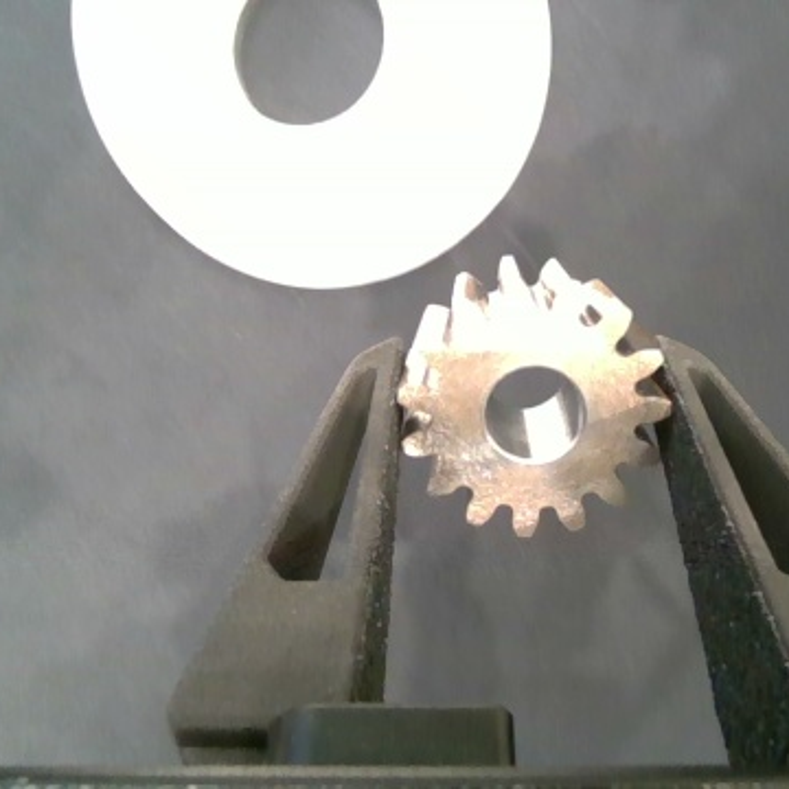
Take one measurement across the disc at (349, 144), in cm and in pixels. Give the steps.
Actual size ≈ 13.1 cm
Endpoints: (106, 144), (531, 144)
Apparent size = 531 - 106 = 425 px
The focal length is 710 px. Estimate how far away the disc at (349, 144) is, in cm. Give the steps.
Distance = focal length × actual size / apparent size = 710 × 13.1 / 425 = 21.9 cm
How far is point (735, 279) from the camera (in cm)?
22.3
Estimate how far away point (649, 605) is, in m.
0.248
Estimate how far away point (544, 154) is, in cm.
21.8
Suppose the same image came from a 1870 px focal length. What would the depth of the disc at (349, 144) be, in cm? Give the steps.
Distance = focal length × actual size / apparent size = 1870 × 13.1 / 425 = 57.6 cm
